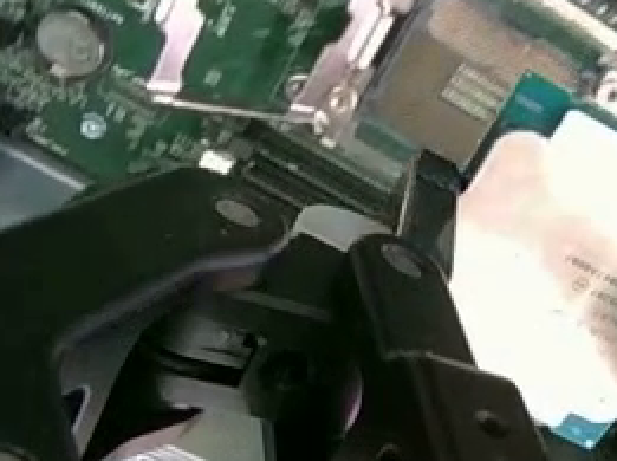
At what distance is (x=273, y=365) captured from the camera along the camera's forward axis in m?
0.11

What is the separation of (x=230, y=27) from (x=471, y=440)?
238 millimetres

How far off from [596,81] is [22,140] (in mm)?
186

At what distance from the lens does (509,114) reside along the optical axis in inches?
5.46

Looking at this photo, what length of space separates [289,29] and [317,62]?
18 mm

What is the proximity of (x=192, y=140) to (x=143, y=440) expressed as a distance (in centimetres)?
22.1

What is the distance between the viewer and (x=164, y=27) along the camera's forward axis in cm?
24.8

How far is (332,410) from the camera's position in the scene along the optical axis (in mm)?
108

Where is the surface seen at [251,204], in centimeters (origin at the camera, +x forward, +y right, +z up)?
(11.4, -0.6, 0.3)

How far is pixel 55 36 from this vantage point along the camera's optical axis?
1.014 feet

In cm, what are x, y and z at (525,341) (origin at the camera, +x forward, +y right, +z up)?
(14.7, 3.5, -1.8)

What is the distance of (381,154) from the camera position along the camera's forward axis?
1.015 ft

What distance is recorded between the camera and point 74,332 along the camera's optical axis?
0.09 m

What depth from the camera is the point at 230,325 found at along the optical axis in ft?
0.35

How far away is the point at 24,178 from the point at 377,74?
11.6cm

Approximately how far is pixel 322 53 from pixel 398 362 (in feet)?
0.67

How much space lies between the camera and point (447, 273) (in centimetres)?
12.8

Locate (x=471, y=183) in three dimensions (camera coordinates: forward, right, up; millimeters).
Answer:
(138, 24, 7)
